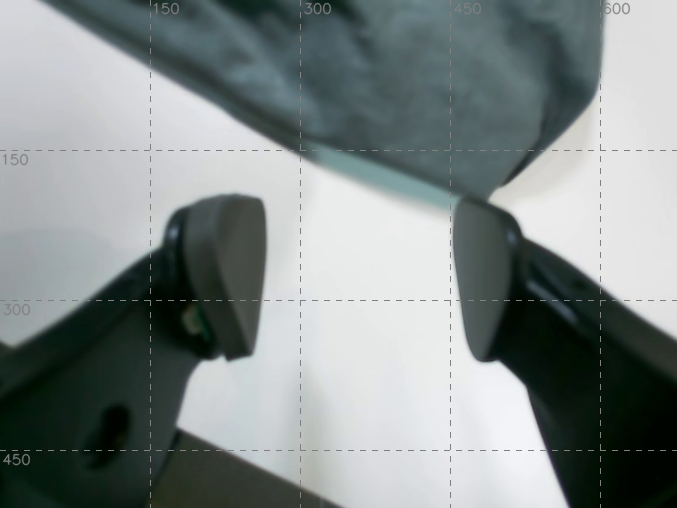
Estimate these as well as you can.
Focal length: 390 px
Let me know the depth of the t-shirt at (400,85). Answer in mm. 147 millimetres.
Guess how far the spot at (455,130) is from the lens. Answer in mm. 153 millimetres.
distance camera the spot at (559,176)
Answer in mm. 183 millimetres.
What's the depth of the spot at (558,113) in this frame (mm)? 167 millimetres.
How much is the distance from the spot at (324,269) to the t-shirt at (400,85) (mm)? 80 millimetres.
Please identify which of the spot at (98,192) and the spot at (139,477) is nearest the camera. The spot at (139,477).
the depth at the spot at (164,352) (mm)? 79 millimetres.
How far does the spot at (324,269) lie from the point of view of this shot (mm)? 167 millimetres.
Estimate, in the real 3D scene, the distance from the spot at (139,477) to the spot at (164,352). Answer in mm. 23 millimetres.
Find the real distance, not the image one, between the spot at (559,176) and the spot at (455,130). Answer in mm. 69 millimetres.
